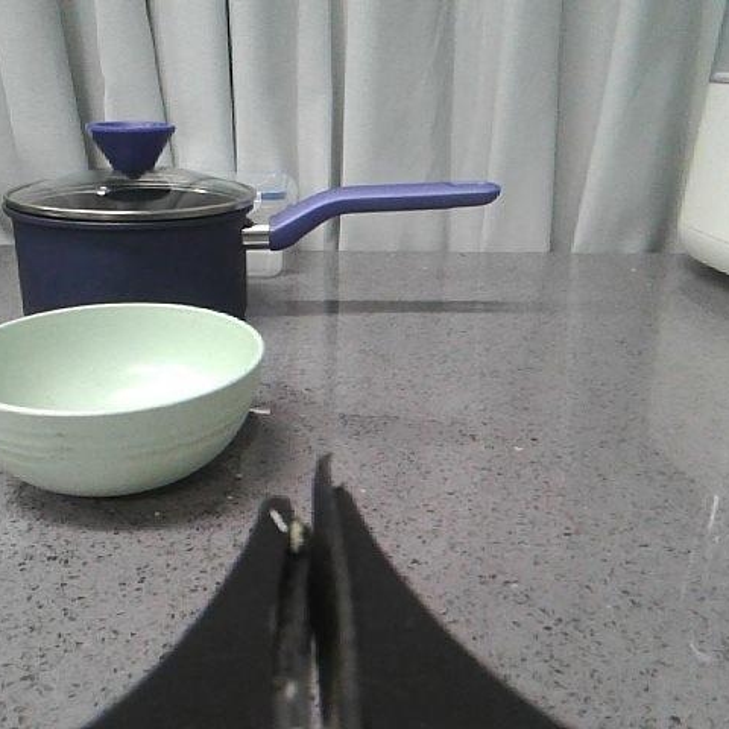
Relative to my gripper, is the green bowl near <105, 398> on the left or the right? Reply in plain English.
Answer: In this image, the green bowl near <105, 398> sits on the gripper's left.
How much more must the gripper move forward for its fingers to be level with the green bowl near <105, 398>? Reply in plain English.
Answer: Depth-wise, along the approach, the green bowl near <105, 398> lies in front of the fingers by 9.9 in.
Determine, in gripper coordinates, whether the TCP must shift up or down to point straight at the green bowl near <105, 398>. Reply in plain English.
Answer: In the gripper's frame, pointing straight at the green bowl near <105, 398> requires the gripper to move down.
